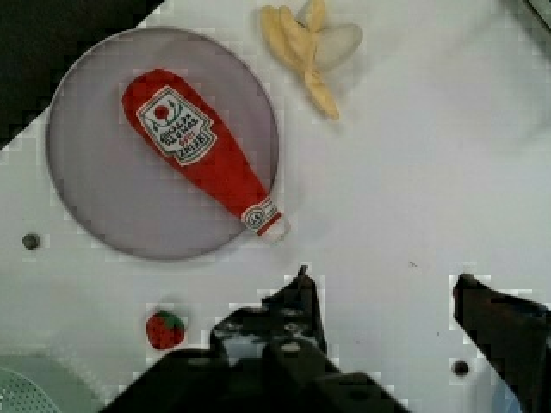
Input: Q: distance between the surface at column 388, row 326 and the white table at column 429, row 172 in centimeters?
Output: Straight line: 17.3 cm.
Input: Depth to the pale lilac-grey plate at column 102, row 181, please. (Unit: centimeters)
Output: The pale lilac-grey plate at column 102, row 181 sits about 56.2 cm away.
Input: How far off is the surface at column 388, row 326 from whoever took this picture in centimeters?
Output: Looks like 57.3 cm.
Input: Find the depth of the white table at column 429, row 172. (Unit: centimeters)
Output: Close to 57.9 cm.
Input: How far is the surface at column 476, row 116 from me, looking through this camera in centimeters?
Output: 57.9 cm.
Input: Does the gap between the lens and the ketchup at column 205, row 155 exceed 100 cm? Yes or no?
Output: No
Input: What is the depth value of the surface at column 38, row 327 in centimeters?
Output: That's 57.2 cm.
